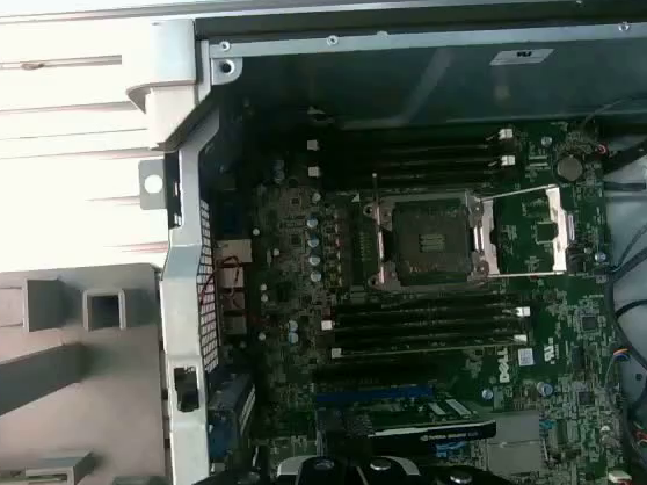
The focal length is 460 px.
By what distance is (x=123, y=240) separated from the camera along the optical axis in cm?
36.9

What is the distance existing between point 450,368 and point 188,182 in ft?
0.82

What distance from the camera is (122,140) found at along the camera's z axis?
37.5 centimetres

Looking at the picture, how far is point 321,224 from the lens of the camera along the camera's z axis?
14.21 inches

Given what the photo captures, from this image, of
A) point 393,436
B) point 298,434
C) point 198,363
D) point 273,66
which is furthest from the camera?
point 298,434

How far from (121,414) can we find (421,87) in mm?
329

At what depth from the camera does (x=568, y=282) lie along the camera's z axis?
366 millimetres

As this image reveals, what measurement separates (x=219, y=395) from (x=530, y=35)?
0.25 metres

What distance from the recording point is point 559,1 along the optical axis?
22.0 cm

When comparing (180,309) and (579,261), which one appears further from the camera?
(579,261)

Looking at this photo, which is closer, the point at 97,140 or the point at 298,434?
the point at 298,434

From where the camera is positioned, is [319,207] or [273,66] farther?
[319,207]

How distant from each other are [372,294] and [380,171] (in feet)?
0.32

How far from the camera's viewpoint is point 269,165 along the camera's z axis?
363mm

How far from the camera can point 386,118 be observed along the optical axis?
1.162ft

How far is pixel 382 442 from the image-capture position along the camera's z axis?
0.920 feet

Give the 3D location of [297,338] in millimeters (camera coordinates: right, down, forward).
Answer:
(-20, 73, 346)

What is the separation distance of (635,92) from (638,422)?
254 mm

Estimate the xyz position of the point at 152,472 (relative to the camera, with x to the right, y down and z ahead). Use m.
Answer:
(-0.136, 0.182, 0.352)

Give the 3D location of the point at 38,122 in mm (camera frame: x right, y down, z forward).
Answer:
(-234, -99, 373)

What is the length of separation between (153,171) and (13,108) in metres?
0.24

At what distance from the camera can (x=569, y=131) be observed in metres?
0.38

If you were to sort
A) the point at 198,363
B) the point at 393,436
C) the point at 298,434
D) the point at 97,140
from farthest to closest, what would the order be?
the point at 97,140 → the point at 298,434 → the point at 393,436 → the point at 198,363
